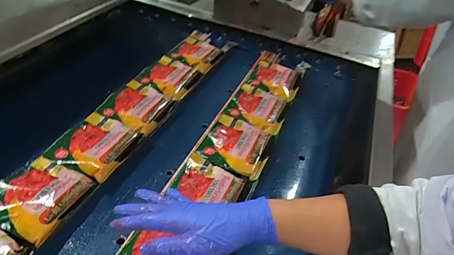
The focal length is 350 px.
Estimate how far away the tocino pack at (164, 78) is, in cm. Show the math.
Edges: (133, 79), (202, 74)
Actual span ≈ 18.1 cm
Span in pixels = √((202 − 133)² + (79 − 74)²) = 69 px
Distance from the camera = focal length × actual span / span in pixels = 350 × 18.1 / 69 = 91.8 cm
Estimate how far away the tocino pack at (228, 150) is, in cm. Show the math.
Edges: (197, 146), (260, 174)
Actual span ≈ 13.8 cm
Span in pixels = √((260 − 197)² + (174 − 146)²) = 69 px
Distance from the camera = focal length × actual span / span in pixels = 350 × 13.8 / 69 = 70.0 cm
